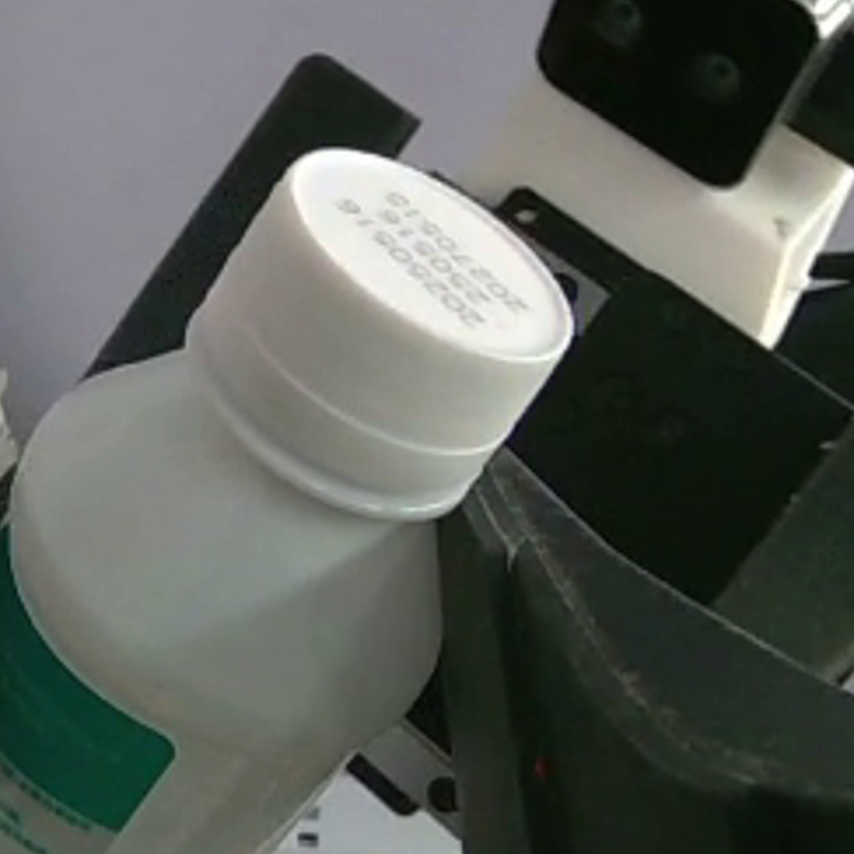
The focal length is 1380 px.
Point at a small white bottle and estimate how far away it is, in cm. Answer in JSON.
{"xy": [204, 596], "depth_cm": 11.7}
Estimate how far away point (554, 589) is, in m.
0.099
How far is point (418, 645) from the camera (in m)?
0.128
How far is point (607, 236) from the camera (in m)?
0.226
